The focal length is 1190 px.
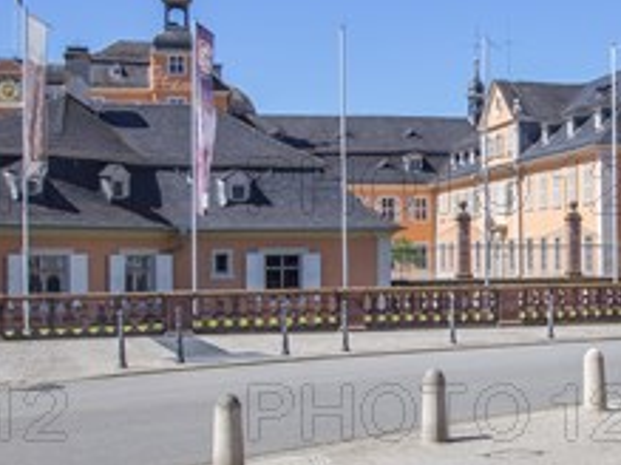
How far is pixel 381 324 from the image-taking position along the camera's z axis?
31790 mm

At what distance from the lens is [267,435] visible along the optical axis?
46.1ft

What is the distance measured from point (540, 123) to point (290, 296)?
123 ft

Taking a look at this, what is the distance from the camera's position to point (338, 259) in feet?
150

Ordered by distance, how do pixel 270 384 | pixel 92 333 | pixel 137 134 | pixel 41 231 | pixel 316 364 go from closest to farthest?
pixel 270 384, pixel 316 364, pixel 92 333, pixel 41 231, pixel 137 134

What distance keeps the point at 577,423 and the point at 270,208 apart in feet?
109

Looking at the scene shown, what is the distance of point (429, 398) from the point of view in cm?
1272

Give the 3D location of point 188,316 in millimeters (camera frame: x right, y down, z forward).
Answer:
(-3059, 2171, 31772)

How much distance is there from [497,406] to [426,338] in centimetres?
1366

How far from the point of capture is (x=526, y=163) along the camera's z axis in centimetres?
6444

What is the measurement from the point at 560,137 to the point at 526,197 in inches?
183

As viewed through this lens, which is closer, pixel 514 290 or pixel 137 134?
pixel 514 290

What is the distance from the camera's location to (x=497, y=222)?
69.5 meters

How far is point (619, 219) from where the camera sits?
55073 mm

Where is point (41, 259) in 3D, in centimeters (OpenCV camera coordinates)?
(-921, 97, 4399)

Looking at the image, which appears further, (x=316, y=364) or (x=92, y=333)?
(x=92, y=333)

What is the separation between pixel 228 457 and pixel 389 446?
7.43ft

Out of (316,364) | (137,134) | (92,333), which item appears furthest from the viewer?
(137,134)

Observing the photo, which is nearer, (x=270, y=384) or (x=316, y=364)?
(x=270, y=384)

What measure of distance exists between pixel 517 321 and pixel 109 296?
10.8m

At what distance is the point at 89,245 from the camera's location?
44652 millimetres

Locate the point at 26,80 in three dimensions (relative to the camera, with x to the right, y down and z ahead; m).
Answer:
(-7.04, -3.83, 32.16)

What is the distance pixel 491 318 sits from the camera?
32799mm
